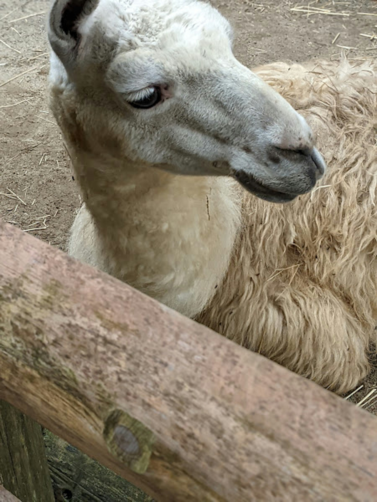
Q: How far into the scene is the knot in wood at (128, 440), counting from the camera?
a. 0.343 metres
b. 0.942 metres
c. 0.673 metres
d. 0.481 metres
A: c. 0.673 metres
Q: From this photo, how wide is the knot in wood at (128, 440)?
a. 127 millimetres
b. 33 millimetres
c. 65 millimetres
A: b. 33 millimetres
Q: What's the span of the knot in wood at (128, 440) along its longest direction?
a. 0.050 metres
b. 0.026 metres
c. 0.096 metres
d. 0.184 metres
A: a. 0.050 metres
